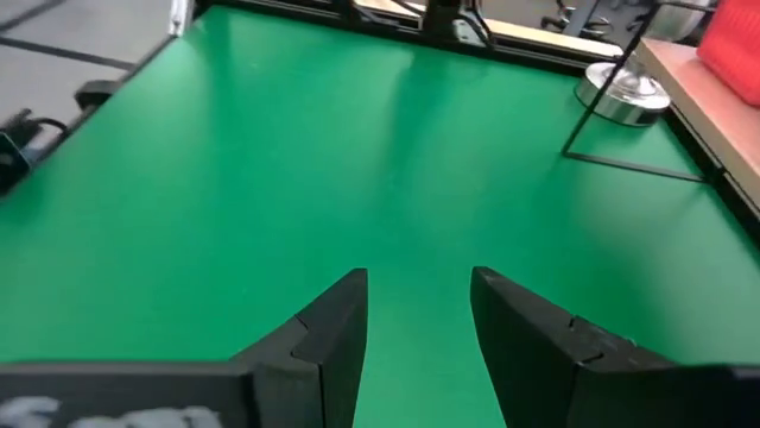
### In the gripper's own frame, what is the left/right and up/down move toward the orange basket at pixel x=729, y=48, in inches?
right 10.5, up 3.0

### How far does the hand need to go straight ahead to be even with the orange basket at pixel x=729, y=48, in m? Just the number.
0.241

